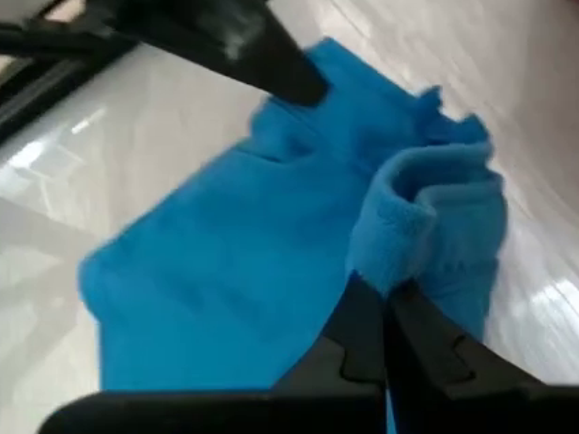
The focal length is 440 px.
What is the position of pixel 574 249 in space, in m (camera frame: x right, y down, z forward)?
(0.133, 0.015, 0.193)

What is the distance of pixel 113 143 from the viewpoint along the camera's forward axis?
378 mm

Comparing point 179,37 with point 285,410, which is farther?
point 179,37

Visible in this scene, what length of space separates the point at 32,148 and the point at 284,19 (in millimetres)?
260

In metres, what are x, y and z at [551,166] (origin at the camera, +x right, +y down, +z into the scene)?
(0.133, -0.026, 0.212)

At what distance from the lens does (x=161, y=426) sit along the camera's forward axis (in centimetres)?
3.7

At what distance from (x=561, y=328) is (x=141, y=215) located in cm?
27.6

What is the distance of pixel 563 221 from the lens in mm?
199

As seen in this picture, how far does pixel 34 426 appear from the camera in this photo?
0.298 metres

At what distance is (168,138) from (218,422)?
337 millimetres

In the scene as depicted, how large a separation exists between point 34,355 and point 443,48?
344mm

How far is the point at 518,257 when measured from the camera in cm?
20.3

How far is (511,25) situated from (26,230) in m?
0.391

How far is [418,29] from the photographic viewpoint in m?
0.283

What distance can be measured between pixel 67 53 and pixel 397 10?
27.8 cm

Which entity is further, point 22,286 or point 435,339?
point 22,286

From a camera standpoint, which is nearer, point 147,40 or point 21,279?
point 147,40

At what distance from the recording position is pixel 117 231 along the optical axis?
0.335 meters

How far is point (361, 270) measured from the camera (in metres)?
0.103

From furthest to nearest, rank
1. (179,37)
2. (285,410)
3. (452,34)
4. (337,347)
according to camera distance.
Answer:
(452,34) > (179,37) > (337,347) > (285,410)

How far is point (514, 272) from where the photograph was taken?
0.659 feet

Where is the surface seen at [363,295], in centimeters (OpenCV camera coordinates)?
(1.5, 1.6, 9.0)

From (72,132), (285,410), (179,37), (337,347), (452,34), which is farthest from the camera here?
(72,132)
